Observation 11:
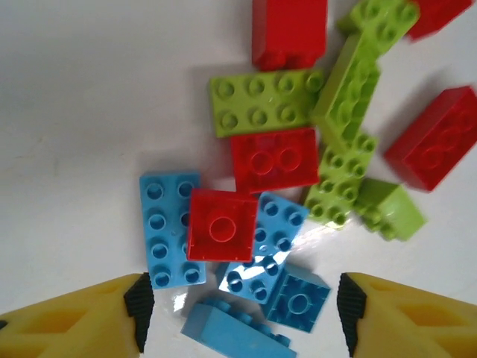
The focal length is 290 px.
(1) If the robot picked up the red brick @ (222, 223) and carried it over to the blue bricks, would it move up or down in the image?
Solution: Down.
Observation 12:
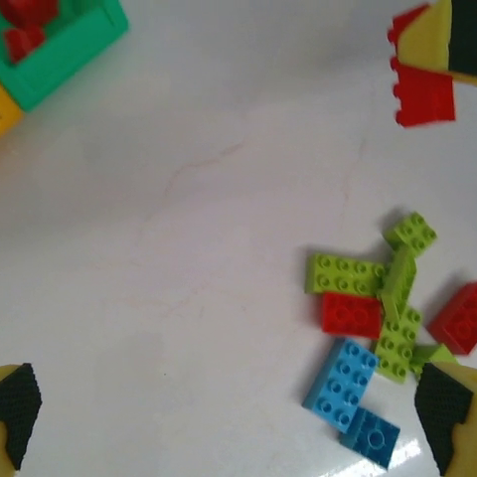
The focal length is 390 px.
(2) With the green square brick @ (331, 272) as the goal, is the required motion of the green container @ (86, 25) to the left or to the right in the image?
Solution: Right.
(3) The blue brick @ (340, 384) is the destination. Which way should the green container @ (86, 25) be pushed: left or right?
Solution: Right.
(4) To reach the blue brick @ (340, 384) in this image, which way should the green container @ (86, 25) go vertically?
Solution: Down.
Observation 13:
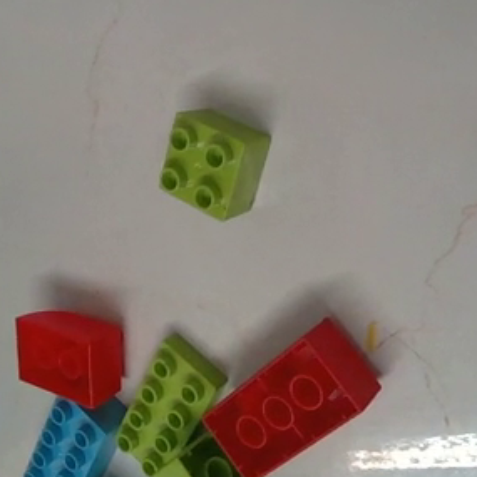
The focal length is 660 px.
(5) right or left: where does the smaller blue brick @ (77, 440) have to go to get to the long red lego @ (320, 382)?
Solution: Right.
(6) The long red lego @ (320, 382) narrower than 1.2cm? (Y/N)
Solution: N.
